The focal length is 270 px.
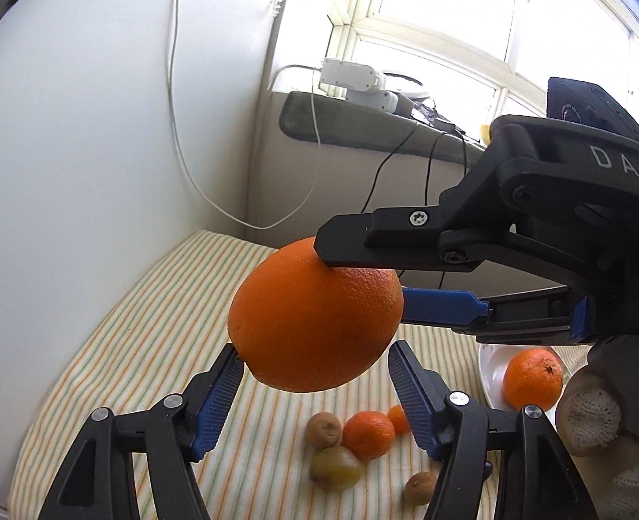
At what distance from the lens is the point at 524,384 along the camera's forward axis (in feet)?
0.595

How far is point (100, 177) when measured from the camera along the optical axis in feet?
0.547

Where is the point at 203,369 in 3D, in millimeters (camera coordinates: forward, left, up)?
(184, 91, -84)

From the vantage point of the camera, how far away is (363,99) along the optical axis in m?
0.425

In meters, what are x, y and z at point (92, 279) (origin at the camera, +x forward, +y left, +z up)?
(0.185, 0.211, -0.014)

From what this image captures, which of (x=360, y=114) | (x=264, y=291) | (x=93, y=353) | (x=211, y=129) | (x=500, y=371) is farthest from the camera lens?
(x=360, y=114)

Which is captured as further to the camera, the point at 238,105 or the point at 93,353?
the point at 238,105

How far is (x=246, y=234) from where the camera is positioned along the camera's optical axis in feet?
1.869

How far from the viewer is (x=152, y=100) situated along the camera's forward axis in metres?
0.192

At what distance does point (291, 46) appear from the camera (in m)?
0.414

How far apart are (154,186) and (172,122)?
0.074m

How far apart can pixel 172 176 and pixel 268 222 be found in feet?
0.909

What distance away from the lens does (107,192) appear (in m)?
0.181

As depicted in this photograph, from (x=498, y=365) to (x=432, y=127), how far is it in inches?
14.84

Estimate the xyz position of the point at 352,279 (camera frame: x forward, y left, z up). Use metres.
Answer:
(0.091, -0.011, -0.007)

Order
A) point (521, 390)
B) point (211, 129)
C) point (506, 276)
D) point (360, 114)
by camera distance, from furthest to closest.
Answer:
1. point (506, 276)
2. point (360, 114)
3. point (211, 129)
4. point (521, 390)

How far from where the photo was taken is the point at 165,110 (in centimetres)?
21.7

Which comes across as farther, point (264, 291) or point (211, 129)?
point (211, 129)

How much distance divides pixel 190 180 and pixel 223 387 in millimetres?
305

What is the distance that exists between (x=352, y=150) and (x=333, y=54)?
2.684ft

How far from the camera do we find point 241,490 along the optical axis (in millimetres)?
116

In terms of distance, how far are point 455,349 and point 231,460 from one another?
24.2 centimetres

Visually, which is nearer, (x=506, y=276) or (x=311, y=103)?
(x=311, y=103)
